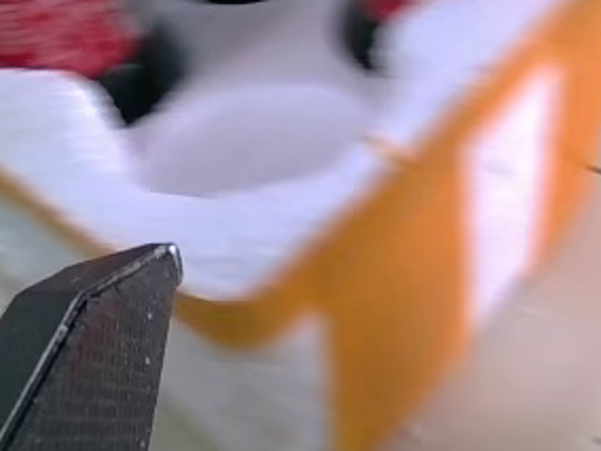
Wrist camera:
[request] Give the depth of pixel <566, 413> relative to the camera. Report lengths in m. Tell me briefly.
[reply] About 0.201 m from the camera.
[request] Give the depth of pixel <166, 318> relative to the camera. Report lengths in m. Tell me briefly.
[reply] About 0.097 m from the camera.
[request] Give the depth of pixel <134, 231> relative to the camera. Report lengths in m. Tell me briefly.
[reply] About 0.138 m from the camera.
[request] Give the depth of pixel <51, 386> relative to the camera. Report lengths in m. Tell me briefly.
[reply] About 0.067 m from the camera.
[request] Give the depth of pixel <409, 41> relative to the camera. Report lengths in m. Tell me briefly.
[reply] About 0.170 m from the camera.
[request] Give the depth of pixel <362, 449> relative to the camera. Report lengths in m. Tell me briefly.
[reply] About 0.199 m from the camera.
